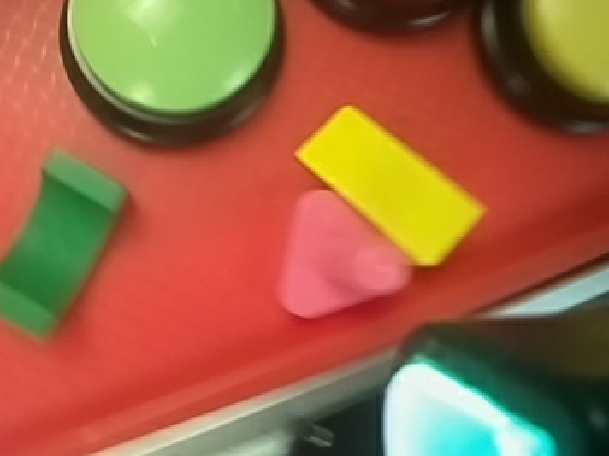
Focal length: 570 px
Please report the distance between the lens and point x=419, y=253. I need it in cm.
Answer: approx. 23.1 cm
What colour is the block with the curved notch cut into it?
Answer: Dark green
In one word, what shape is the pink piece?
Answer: Triangle
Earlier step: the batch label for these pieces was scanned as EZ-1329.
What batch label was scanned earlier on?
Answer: EZ-1329
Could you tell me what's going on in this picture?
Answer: A few small coloured pieces lie on a red surface: a green notched block, a yellow block and a pink three-sided piece touching it. Round buttons with black rims sit along the top, and something glowing cyan shows at the bottom right.
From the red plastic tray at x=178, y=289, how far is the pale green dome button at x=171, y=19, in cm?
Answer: approx. 10.7 cm
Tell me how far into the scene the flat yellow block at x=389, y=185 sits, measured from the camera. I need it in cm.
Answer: approx. 23.3 cm
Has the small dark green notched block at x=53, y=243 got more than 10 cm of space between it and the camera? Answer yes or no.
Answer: yes
